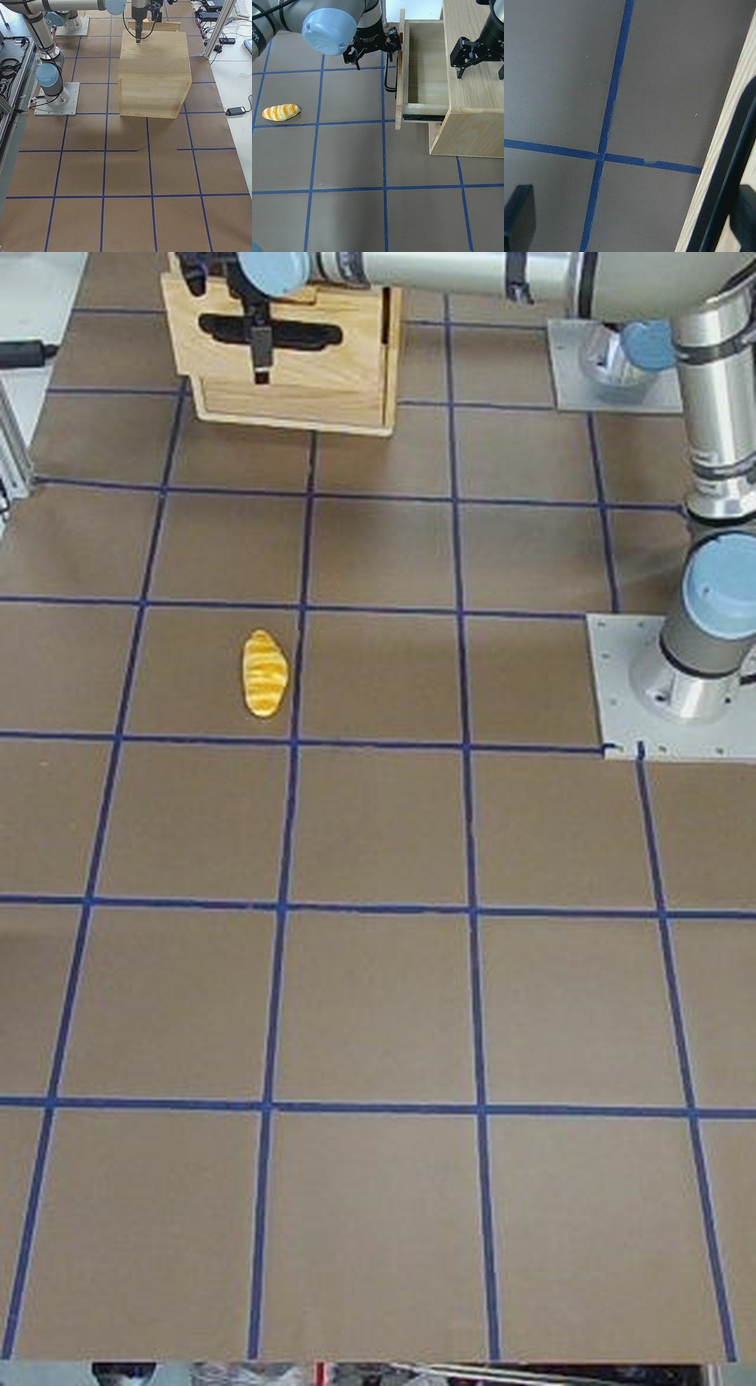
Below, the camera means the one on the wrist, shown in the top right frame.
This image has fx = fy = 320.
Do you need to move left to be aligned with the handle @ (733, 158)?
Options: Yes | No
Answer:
No
